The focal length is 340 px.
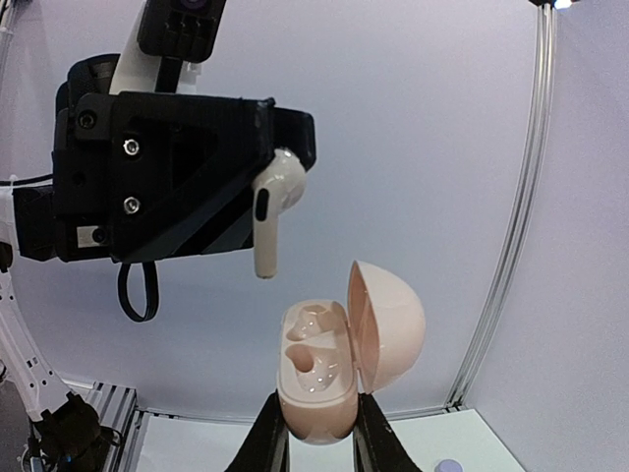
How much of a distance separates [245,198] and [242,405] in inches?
24.89

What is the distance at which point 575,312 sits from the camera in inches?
17.89

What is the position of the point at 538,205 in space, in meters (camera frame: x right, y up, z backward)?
(0.446, 0.061, -0.571)

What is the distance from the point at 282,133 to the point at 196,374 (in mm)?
605

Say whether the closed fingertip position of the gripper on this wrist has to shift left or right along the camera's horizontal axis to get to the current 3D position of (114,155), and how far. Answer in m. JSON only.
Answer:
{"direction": "left", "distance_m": 0.073}

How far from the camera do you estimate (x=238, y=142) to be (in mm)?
76

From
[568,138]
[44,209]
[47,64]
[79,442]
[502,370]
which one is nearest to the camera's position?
[44,209]

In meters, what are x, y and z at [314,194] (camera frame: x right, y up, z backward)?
(-0.003, 0.064, -0.521)

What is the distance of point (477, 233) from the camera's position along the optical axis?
0.604 metres

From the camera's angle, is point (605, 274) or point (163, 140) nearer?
point (163, 140)

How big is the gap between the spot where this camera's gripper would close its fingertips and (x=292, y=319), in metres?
0.029

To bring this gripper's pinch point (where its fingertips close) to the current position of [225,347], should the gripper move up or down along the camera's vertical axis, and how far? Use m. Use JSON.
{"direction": "down", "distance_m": 0.148}

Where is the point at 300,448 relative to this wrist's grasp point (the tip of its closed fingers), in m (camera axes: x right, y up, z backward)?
(-0.029, -0.323, -0.416)

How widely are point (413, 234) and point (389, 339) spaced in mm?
532

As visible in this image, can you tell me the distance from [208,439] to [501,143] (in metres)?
0.765

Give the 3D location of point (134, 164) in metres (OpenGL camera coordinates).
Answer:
(-0.064, 0.025, -0.104)

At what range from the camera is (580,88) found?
454 millimetres

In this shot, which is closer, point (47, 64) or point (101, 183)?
point (101, 183)

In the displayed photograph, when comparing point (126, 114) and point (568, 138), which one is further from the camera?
point (568, 138)

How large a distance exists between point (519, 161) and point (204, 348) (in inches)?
27.79

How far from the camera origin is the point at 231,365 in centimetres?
57.6

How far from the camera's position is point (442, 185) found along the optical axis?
0.561 metres

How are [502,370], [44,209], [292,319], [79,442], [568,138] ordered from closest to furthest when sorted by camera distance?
[292,319] < [44,209] < [79,442] < [568,138] < [502,370]

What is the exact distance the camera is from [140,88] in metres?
0.133

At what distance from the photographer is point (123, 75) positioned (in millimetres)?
129

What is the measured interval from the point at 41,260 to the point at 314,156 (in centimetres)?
23.8

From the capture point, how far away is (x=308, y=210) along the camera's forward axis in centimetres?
52.7
